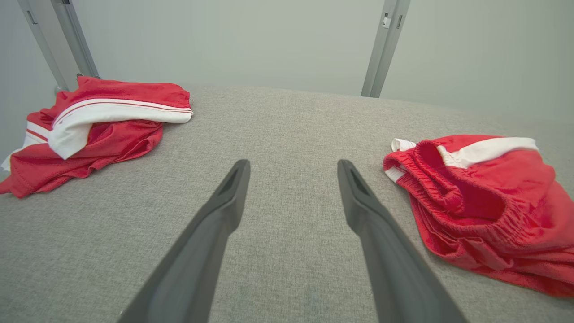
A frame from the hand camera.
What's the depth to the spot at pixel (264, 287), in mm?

Roughly 158 mm from the viewpoint.

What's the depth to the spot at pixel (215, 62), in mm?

Roughly 738 mm from the viewpoint.

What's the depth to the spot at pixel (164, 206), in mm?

Roughly 202 mm from the viewpoint.

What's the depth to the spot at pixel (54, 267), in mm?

Roughly 158 mm from the viewpoint.

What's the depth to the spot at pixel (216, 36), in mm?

Roughly 689 mm from the viewpoint.

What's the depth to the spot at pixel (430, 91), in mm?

Roughly 736 mm from the viewpoint.

